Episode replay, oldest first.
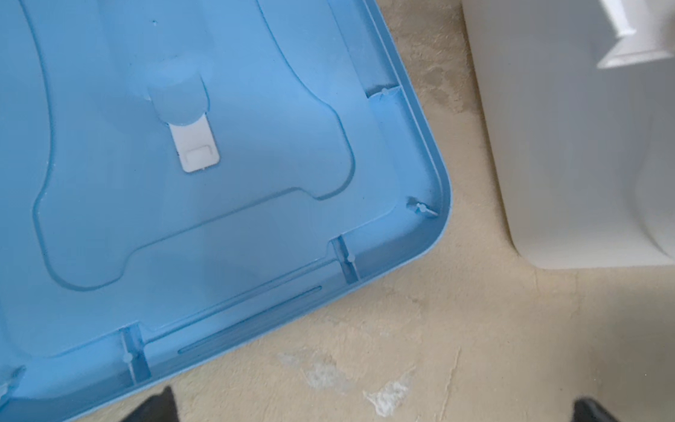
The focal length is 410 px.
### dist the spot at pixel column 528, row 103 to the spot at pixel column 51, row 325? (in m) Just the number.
0.243

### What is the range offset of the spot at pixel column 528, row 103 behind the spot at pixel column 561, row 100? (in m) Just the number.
0.027

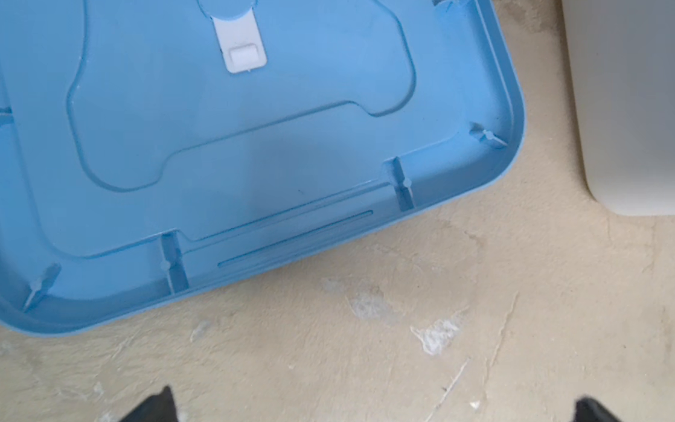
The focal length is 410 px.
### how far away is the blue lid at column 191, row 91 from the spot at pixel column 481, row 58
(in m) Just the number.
0.143

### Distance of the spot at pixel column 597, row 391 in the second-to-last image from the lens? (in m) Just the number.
0.223

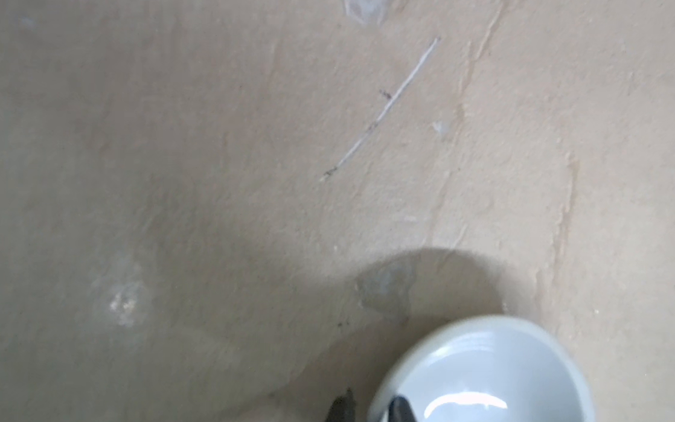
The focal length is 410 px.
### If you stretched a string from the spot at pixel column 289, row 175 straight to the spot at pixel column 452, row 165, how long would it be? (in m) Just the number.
0.041

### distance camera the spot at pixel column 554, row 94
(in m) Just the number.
0.103

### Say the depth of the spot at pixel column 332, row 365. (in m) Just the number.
0.108

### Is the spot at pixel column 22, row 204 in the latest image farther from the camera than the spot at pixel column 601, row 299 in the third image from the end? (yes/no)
no

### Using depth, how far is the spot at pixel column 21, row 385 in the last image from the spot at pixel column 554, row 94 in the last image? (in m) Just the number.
0.141

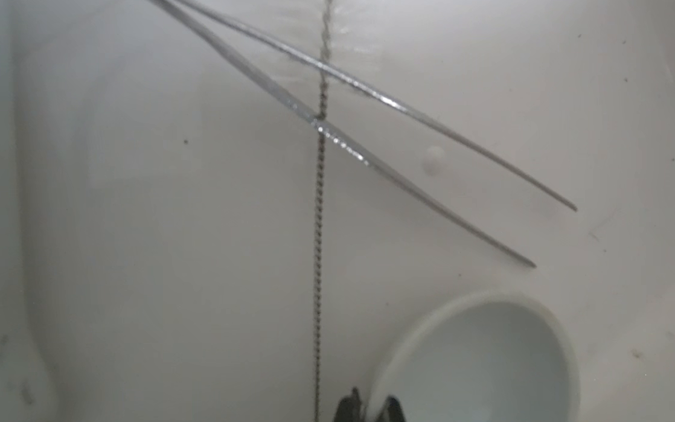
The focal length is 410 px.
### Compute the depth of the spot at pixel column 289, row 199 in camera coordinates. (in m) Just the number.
0.101

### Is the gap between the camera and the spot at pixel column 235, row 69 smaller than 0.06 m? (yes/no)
no

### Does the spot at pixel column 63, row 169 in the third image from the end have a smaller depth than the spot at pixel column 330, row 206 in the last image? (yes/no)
no

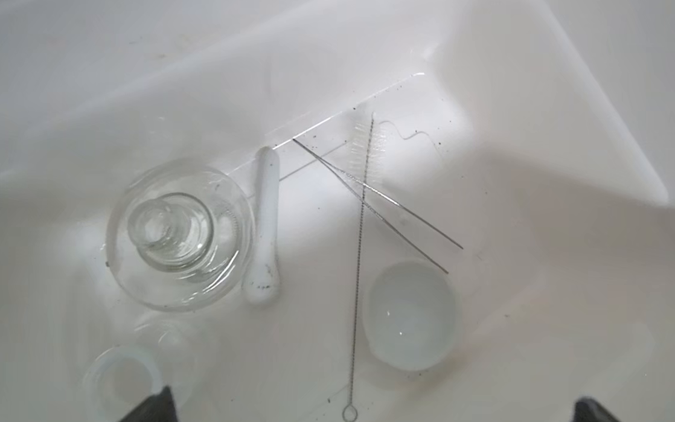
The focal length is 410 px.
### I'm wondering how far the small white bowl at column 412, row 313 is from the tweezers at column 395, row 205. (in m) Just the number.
0.072

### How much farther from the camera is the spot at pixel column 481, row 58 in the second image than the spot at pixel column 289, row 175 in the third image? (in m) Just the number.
0.108

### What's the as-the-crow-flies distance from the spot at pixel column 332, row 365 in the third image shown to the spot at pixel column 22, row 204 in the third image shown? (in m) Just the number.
0.075

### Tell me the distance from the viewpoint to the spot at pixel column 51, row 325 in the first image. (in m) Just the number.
0.197

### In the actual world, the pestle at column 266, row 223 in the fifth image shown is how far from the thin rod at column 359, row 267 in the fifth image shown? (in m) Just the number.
0.070

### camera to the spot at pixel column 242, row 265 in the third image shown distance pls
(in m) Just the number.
0.098

